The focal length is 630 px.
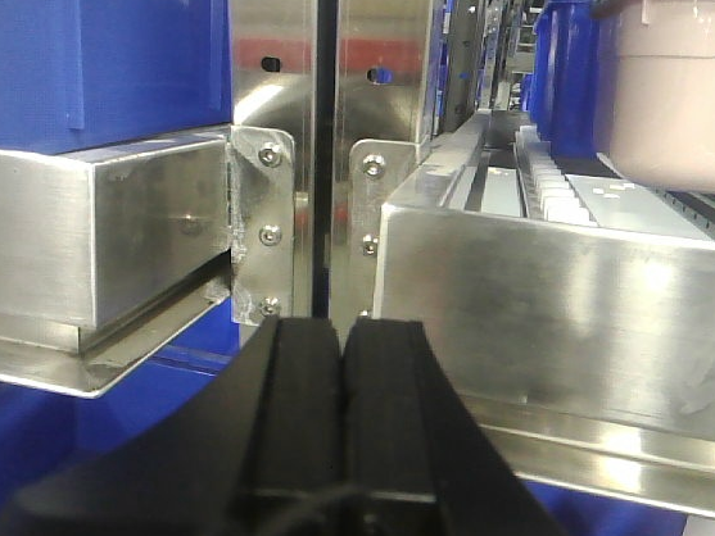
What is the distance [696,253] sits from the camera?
0.707 feet

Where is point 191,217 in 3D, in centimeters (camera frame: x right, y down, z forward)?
(-8.9, -2.7, 33.4)

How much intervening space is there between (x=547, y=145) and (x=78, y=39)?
510 millimetres

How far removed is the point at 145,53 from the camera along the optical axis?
0.450 metres

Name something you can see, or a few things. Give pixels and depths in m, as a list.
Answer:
- white bin (683, 90): 0.441 m

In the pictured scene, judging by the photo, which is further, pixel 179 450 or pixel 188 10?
pixel 188 10

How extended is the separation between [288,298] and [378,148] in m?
0.109

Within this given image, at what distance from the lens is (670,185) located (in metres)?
0.479

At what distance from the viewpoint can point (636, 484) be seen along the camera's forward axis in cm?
23.0

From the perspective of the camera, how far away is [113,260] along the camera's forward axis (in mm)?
267

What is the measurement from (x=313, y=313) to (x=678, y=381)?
0.214 m

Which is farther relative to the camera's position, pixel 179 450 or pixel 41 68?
pixel 41 68

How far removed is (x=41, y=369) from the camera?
10.36 inches

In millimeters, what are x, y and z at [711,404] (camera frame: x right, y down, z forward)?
(123, 47, 233)

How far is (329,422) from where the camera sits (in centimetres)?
8.5

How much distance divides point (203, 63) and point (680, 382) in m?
0.447

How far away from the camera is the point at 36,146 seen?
1.195 ft

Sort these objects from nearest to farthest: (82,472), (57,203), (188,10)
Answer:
(82,472) → (57,203) → (188,10)
